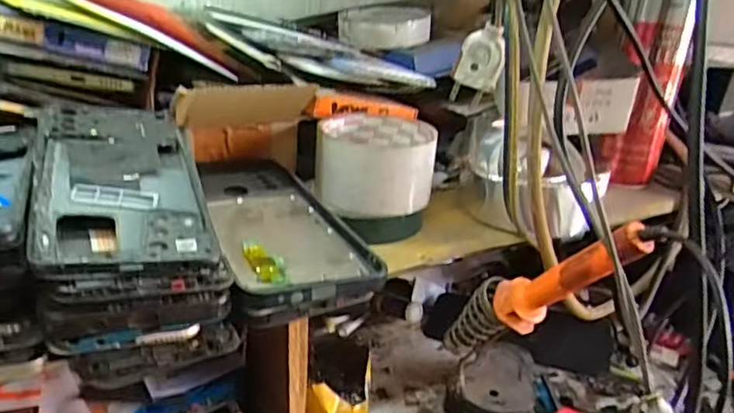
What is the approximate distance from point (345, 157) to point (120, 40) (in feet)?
0.500

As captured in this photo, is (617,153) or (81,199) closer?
(81,199)

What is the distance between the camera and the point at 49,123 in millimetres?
326

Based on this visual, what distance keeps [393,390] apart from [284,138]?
0.730 feet

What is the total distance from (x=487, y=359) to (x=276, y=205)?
0.241 meters

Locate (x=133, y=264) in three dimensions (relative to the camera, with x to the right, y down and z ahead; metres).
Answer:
(-0.090, 0.022, 0.241)

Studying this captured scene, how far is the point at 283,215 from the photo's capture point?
36.9 centimetres

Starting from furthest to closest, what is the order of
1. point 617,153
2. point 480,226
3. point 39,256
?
point 617,153, point 480,226, point 39,256

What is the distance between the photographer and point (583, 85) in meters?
0.501

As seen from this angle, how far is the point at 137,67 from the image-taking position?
0.378 meters

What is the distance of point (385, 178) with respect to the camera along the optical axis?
41.0 cm

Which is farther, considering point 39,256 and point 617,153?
point 617,153

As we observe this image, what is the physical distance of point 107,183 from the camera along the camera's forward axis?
29.6 cm

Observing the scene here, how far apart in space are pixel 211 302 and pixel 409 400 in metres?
0.272

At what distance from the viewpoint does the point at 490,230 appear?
1.505 ft

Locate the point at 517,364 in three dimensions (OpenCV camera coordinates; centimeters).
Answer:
(12.3, 13.0, 51.1)

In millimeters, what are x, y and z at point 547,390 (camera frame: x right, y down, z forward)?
(149, 152, 513)

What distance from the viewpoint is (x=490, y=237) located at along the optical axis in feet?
1.469

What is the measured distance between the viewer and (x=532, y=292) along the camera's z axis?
393 millimetres

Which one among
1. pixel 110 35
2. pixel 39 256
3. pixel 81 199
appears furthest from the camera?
pixel 110 35

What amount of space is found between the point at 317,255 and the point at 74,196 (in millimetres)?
120

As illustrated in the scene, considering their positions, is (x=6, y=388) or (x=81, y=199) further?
(x=6, y=388)

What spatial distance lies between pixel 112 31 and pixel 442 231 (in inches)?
9.92
